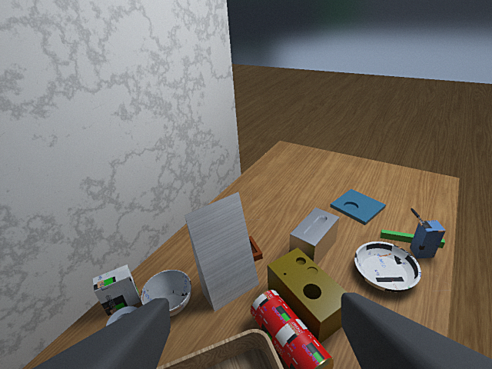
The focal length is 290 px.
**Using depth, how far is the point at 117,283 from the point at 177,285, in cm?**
approximately 10 cm

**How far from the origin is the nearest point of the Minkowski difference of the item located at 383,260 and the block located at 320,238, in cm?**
approximately 5 cm

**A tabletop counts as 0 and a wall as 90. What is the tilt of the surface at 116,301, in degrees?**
approximately 90°

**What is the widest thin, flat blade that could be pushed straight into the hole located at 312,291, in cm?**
approximately 3 cm

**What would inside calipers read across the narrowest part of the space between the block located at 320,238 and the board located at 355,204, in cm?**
approximately 9 cm

